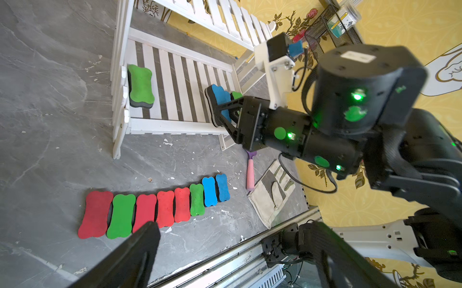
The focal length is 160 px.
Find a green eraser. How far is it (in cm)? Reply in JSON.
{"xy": [142, 97], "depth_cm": 27.0}
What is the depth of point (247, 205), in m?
0.515
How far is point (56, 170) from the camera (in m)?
0.286
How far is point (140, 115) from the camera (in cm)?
27.8
